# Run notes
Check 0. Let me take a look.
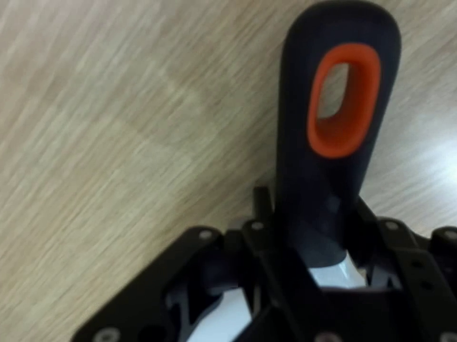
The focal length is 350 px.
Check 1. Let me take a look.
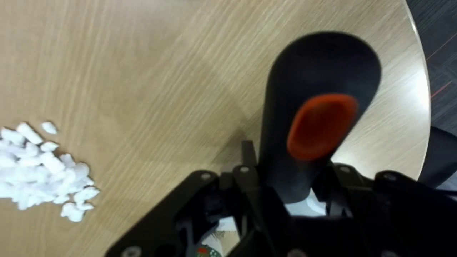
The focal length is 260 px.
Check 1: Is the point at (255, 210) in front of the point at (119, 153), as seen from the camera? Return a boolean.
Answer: true
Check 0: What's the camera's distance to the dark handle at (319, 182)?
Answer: about 0.133 m
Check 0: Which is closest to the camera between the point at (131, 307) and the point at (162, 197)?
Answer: the point at (131, 307)
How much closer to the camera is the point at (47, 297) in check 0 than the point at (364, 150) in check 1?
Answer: 0.103 m
